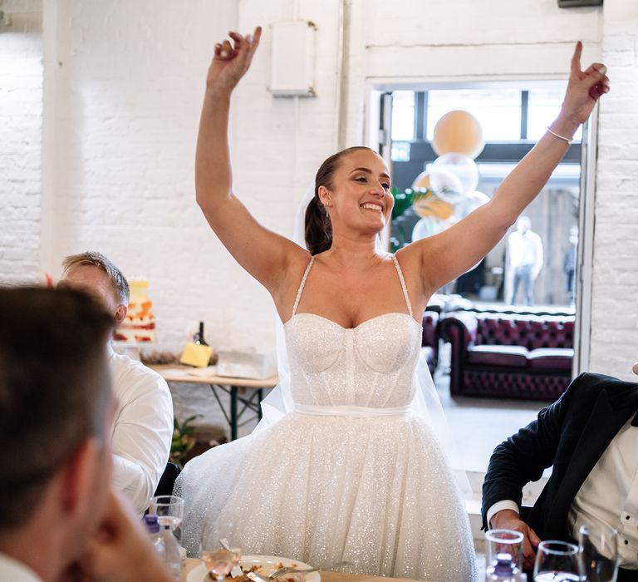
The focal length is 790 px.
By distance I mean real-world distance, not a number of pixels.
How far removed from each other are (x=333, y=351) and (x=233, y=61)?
832 mm

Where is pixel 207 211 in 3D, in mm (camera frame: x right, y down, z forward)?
(-320, -227, 2270)

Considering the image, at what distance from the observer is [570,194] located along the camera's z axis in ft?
58.5

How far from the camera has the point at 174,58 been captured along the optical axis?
17.1 feet

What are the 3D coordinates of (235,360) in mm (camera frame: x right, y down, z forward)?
(-476, 395, 4520)

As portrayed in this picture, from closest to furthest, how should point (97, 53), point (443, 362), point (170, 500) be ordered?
1. point (170, 500)
2. point (97, 53)
3. point (443, 362)

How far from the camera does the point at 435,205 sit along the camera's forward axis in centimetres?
739

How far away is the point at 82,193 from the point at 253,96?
4.47 feet

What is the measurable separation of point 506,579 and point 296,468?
3.26 feet

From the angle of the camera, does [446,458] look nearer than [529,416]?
Yes

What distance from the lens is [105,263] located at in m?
2.30

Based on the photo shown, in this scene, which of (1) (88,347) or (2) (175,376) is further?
(2) (175,376)

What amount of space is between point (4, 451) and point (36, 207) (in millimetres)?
5089

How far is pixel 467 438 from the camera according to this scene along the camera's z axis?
21.0 feet

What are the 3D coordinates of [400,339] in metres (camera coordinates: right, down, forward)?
(0.23, 0.13, 2.20)

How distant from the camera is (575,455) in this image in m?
2.09

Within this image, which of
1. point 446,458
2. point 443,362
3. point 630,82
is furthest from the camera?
point 443,362

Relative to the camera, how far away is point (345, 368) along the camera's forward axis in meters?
2.23

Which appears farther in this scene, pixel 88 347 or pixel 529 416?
pixel 529 416

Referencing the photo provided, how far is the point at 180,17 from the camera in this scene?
518cm

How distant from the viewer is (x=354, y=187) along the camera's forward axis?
7.83 ft

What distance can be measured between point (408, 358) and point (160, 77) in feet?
11.9

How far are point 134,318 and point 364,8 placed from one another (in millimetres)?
2347
